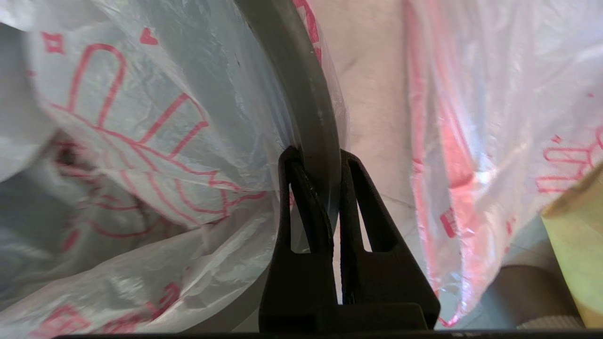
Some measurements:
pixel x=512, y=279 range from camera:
53 centimeters
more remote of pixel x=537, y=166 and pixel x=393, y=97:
pixel x=393, y=97
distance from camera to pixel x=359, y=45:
32 centimeters
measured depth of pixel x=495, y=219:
28 centimeters
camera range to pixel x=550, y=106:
27 centimeters
